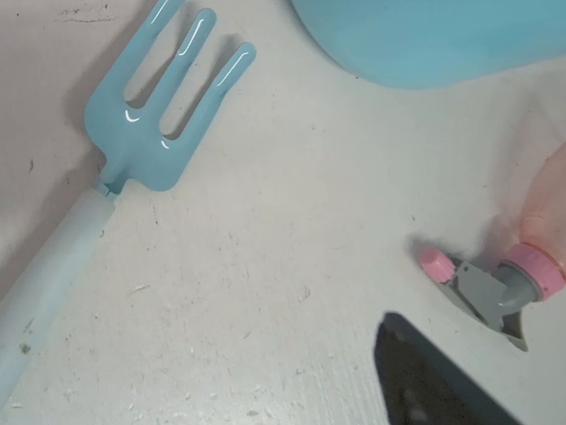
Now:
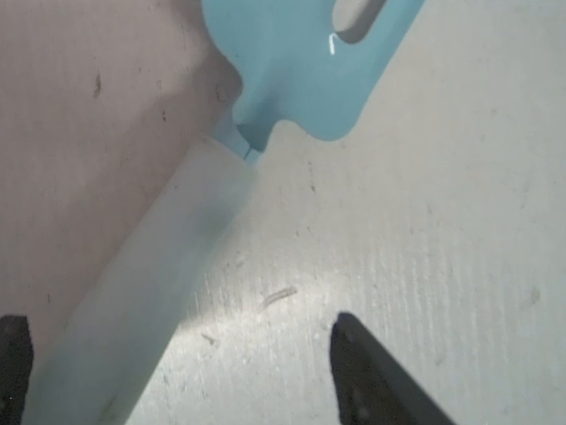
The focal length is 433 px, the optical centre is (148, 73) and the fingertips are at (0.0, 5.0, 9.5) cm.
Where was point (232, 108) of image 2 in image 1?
[101, 173]
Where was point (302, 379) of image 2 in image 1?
[155, 344]
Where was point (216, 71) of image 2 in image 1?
[97, 157]
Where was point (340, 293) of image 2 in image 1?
[177, 288]
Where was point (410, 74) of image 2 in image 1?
[211, 156]
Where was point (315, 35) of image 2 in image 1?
[152, 136]
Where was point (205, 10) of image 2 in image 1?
[86, 125]
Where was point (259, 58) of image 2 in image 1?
[119, 148]
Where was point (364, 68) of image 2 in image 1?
[181, 153]
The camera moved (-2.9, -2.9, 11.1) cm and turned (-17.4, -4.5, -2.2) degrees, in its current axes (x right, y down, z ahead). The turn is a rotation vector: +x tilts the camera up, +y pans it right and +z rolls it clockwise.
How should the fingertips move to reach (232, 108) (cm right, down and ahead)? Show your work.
Same point in image 1: (101, 173)
Lens distortion: small
Without the rotation = (101, 173) rotated by (17.4, 4.5, 2.2) degrees = (135, 38)
Disparity in x = 135 − 232 = -97 px
Pixels from centre = 135 − 148 = -13 px
Depth = (focal length × move right − pixels from centre × move ahead) ÷ disparity = (433 × (-2.9) − (-13) × 11.1) ÷ (-97) = (-1255.7 − (-144.3)) ÷ (-97) = -1111.4 ÷ (-97) = 11.5 cm
Right of the camera = (x − centre x) × depth ÷ focal length = (232 − 148) × 11.5 ÷ 433 = 2.2 cm
Down from the camera = (y − centre y) × depth ÷ focal length = (108 − 73) × 11.5 ÷ 433 = 0.9 cm
From the fingertips = (right, down, depth) − fingertips = (2.2, 0.9, 11.5) − (0.0, 5.0, 9.5) = (2.2, -4.1, 2.0) cm
If I closed now, would that point be between the fingertips? no
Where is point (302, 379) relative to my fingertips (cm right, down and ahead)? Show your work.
Same point in image 1: (155, 344)
Lens distortion: small
Without the rotation = (155, 344) rotated by (17.4, 4.5, 2.2) degrees = (180, 187)
Disparity in y = 187 − 379 = -192 px
Pixels from centre = 187 − 73 = 114 px
Depth = (focal length × move down − pixels from centre × move ahead) ÷ disparity = (433 × (-2.9) − 114 × 11.1) ÷ (-192) = (-1255.7 − 1265.4) ÷ (-192) = -2521.1 ÷ (-192) = 13.1 cm
Right of the camera ≈ 4.7 cm
Down from the camera ≈ 8.6 cm
From the fingertips = (right, down, depth) − fingertips = (4.7, 8.6, 13.1) − (0.0, 5.0, 9.5) = (4.7, 3.6, 3.6) cm
If I closed now, would that point be between the fingertips? no
